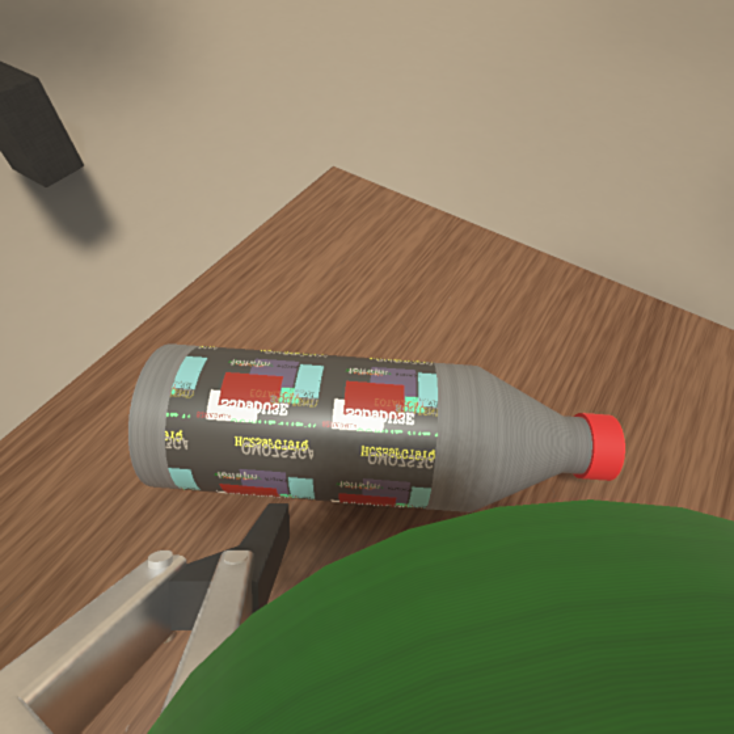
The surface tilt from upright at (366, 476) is 29 deg.
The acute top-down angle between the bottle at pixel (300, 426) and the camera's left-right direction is 4 deg.
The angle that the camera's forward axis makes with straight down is 34 deg.
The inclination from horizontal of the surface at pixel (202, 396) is 12 deg.
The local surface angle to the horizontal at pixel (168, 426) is 34 deg.
